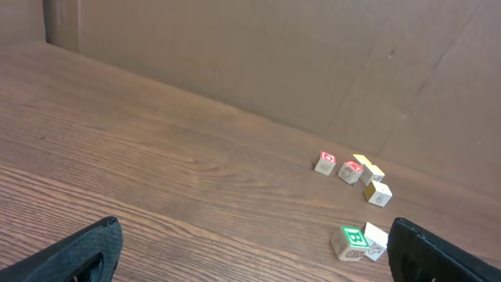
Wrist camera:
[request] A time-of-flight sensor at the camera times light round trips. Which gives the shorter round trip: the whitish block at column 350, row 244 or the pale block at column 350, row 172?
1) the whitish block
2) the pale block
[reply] 1
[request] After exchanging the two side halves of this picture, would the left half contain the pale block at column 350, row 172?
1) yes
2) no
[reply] 1
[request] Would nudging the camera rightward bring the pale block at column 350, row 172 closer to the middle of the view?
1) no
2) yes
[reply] 2
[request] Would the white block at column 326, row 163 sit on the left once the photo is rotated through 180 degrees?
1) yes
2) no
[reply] 1
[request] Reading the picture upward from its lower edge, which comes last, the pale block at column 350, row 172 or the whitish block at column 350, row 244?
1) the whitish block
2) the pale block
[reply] 2
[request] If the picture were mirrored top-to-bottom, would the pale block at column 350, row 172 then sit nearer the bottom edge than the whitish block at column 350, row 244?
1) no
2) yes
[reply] 2
